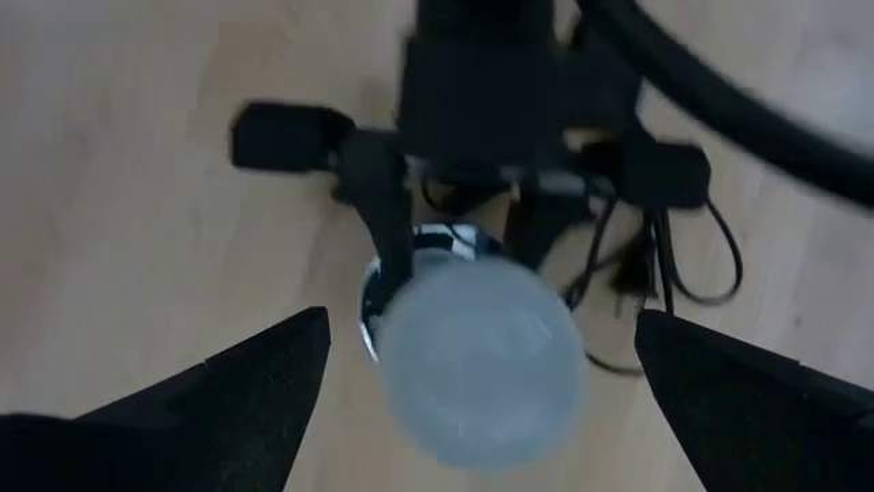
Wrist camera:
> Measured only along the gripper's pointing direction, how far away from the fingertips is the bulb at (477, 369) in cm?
0.9 centimetres
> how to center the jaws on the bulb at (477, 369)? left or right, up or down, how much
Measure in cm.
left 0.0 centimetres; down 2.0 centimetres
